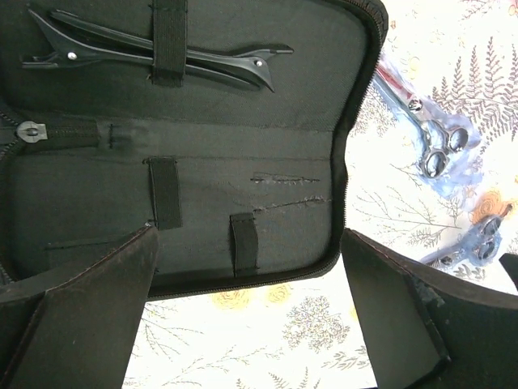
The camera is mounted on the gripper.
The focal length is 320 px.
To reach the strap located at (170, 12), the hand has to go left.
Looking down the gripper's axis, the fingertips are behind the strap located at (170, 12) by 85 millimeters.
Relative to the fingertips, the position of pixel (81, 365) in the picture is lower.
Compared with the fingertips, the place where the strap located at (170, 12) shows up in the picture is higher.
